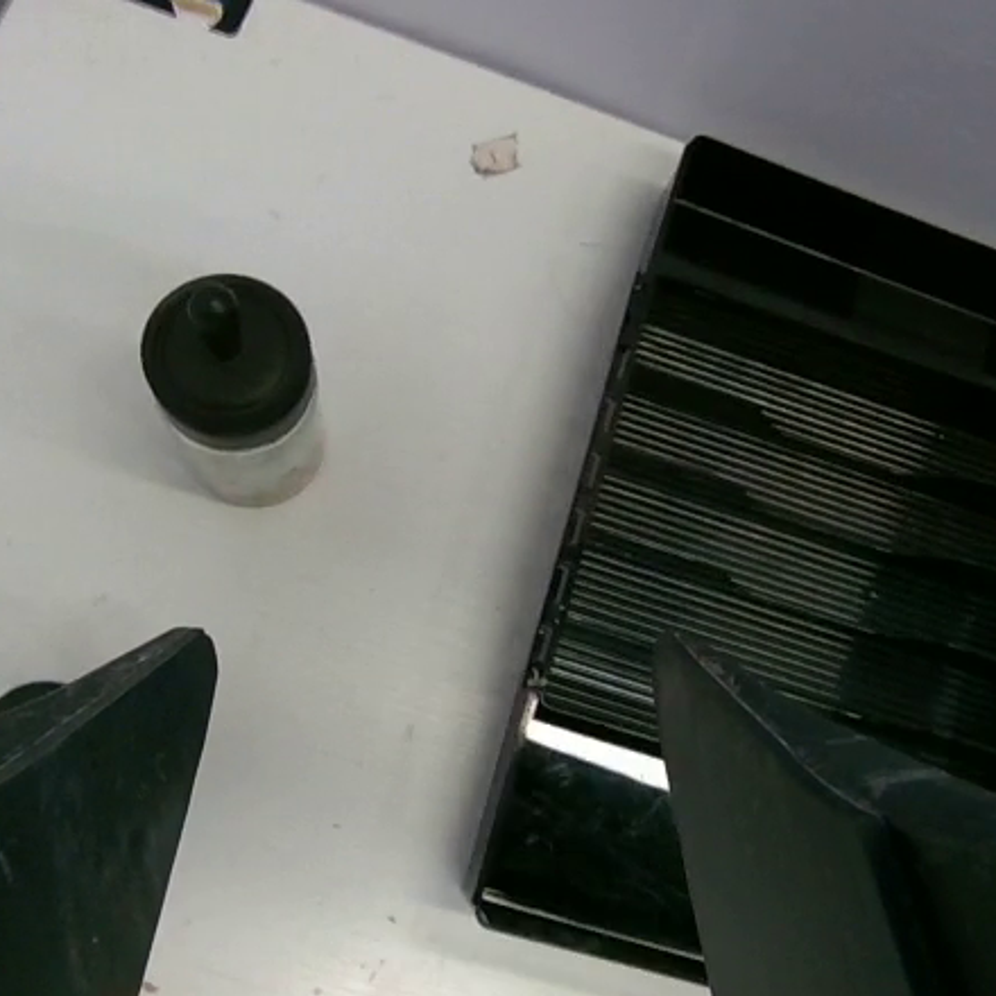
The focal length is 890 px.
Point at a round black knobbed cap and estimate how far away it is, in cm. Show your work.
Pixel: (222, 345)
Endpoints: (215, 275), (239, 443)
Span in the image = √((239 - 215)² + (443 - 275)²) = 170 px
Real span ≈ 6.1 cm
Distance = focal length · real span / span in the image = 890 · 6.1 / 170 = 31.9 cm
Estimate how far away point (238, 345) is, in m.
0.315
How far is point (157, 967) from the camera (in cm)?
37.9
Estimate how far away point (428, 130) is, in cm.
47.4
